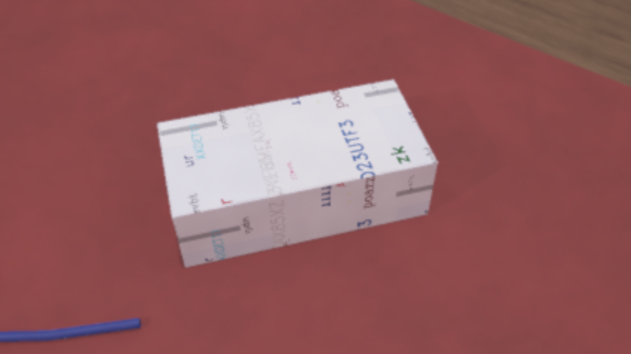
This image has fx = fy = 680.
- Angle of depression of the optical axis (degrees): 49
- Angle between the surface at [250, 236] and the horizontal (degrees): 90
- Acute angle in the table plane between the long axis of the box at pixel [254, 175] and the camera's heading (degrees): 75
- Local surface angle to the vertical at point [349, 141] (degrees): 90
